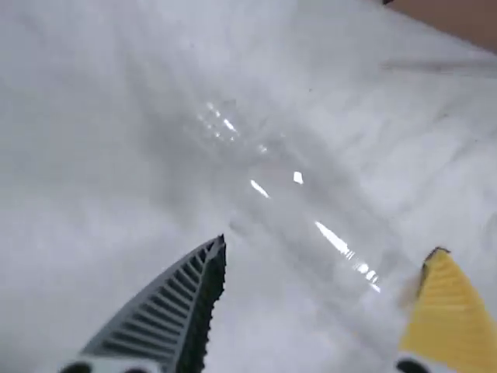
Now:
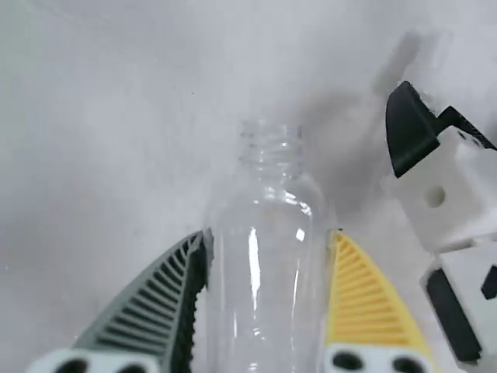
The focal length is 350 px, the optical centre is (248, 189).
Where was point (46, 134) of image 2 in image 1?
out of view
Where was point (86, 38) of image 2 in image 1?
out of view
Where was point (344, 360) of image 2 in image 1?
on the gripper
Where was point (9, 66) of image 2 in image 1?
out of view
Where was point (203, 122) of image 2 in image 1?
out of view
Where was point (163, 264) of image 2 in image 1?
on the gripper
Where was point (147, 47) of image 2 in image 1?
out of view
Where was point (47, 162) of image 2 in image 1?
out of view
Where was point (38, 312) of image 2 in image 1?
out of view
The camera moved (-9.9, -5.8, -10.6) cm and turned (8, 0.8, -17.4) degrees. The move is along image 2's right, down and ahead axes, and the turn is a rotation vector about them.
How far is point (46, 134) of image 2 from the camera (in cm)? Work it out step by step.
Same point in image 1: out of view, so can't triangulate
Depth ≈ 23.1 cm
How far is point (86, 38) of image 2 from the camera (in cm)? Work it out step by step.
Same point in image 1: out of view, so can't triangulate
Depth ≈ 22.4 cm
